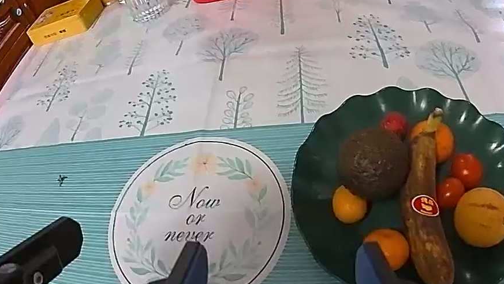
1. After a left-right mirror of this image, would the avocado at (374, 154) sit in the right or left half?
Left.
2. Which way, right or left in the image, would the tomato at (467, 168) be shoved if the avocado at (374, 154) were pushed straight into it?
Right.
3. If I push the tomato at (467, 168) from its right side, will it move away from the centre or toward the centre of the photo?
Toward the centre.
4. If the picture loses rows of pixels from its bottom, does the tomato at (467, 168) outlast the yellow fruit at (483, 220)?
Yes.
